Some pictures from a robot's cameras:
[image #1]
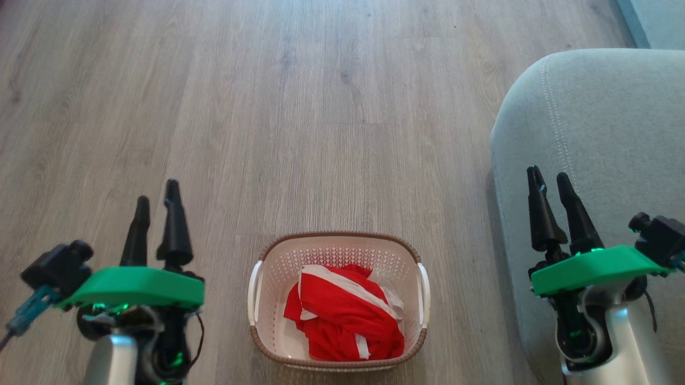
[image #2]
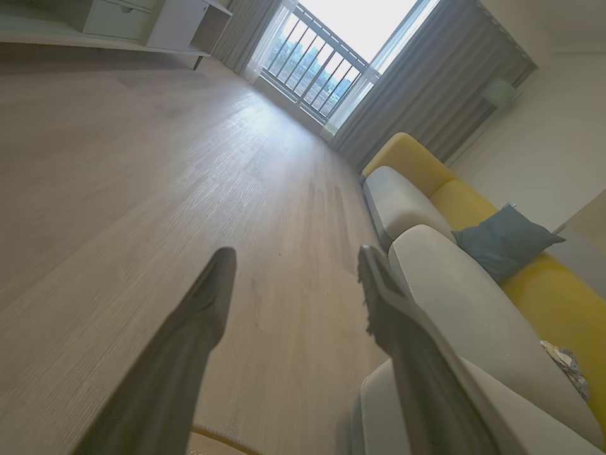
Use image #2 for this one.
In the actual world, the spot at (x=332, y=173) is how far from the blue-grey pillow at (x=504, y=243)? around 143 cm
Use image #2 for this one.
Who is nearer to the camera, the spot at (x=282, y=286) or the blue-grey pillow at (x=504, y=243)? the spot at (x=282, y=286)
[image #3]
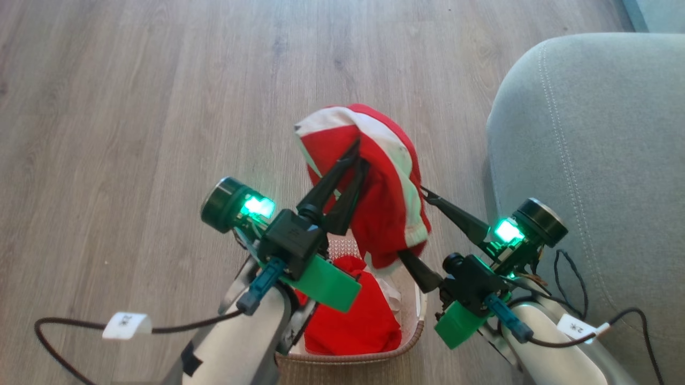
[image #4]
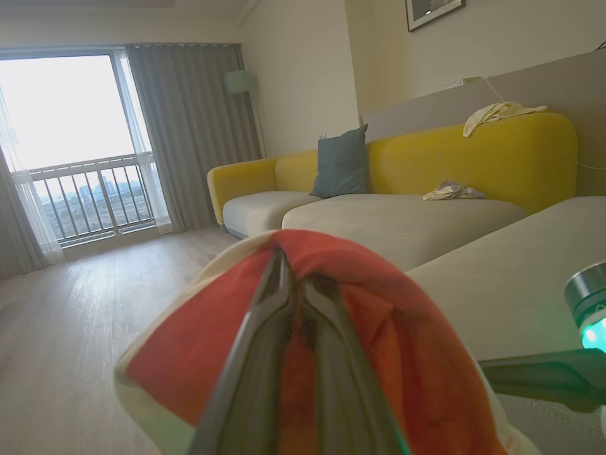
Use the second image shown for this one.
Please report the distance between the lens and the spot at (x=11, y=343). around 50 cm
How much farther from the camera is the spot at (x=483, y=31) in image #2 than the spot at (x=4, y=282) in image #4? 52 cm
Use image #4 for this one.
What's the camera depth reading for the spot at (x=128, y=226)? around 339 cm
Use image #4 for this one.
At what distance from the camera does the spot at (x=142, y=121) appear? around 332 cm
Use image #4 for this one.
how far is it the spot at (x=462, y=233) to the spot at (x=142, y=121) around 344 cm
